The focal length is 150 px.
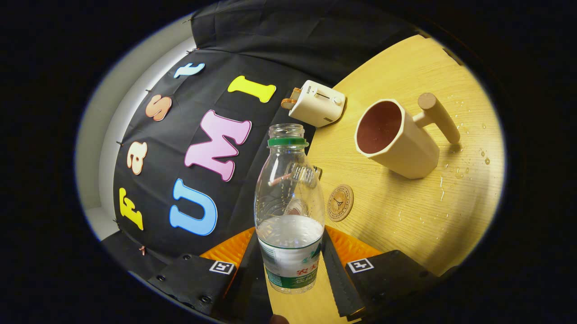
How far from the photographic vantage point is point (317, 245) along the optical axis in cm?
10.7

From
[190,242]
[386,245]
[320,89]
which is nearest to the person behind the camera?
[386,245]

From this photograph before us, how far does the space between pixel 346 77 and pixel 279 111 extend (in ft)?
1.419

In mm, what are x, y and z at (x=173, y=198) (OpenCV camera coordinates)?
(-641, 186, 585)

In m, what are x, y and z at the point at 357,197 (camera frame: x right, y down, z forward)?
(0.145, 0.076, 0.307)

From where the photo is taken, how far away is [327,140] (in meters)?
0.571

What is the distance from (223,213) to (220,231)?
0.428 feet

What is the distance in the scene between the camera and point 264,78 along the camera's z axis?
2.470 feet

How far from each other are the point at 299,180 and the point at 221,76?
1.009m

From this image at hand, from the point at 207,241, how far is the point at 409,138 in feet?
3.030

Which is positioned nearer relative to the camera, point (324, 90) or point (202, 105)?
point (324, 90)

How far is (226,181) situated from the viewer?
0.658m

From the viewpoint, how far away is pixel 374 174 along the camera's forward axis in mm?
284

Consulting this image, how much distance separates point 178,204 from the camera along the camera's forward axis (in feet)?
1.932

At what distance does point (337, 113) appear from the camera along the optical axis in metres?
0.464

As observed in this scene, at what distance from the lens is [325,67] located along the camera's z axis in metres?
0.756

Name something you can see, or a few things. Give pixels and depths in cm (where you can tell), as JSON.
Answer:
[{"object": "round brown coaster", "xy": [341, 203], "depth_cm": 34.2}, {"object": "bottle", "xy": [288, 211], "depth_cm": 10.4}, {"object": "cream cup", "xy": [392, 139]}]

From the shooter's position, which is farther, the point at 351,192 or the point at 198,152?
the point at 198,152
